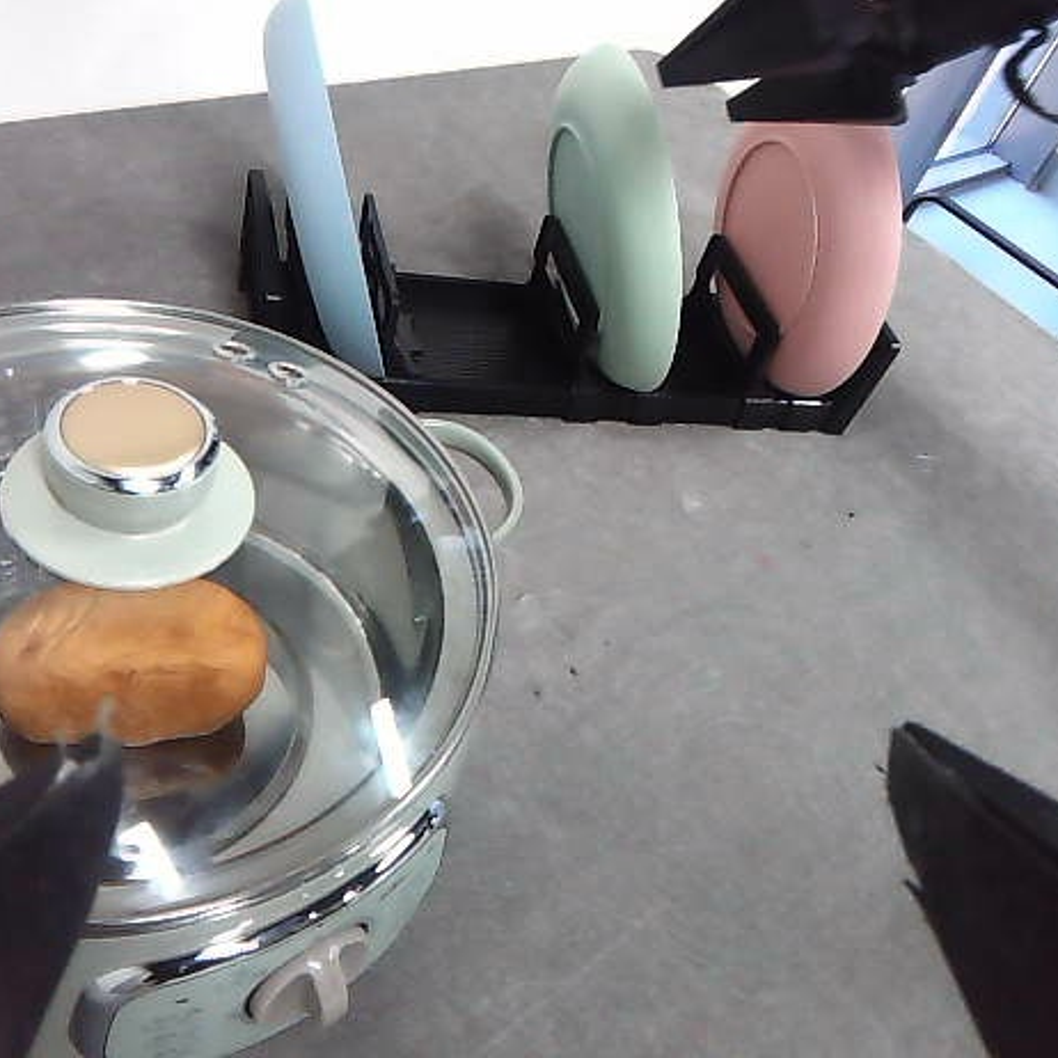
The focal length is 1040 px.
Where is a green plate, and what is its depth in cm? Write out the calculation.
Pixel: (612, 186)
Endpoints: (591, 50), (640, 390)
Span in the image = √((640 - 591)² + (390 - 50)²) = 344 px
Real span ≈ 19.3 cm
Depth = focal length · real span / span in the image = 1040 · 19.3 / 344 = 58.3 cm
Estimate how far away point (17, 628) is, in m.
0.359
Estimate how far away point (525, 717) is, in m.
0.498
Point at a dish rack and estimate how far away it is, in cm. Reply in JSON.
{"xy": [470, 346], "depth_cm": 67.0}
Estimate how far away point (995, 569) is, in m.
0.673
